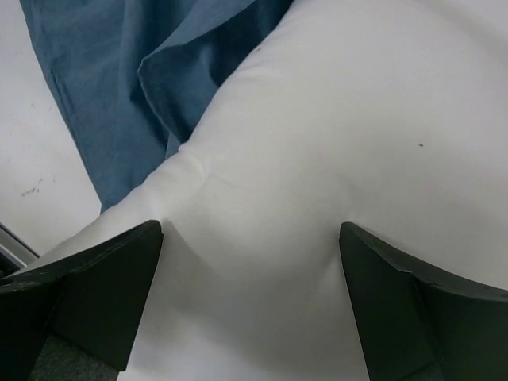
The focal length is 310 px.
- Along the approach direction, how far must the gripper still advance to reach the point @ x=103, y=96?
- 22.4cm.
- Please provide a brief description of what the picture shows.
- A puffy white object resembling a pillow lies beneath two dark gripper fingers, with a piece of blue fabric beside it on a pale surface.
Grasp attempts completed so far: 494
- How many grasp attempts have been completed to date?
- 494 grasp attempts
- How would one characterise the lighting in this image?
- Soft and somewhat dim
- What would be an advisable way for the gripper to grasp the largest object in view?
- Pinch an edge or corner gently
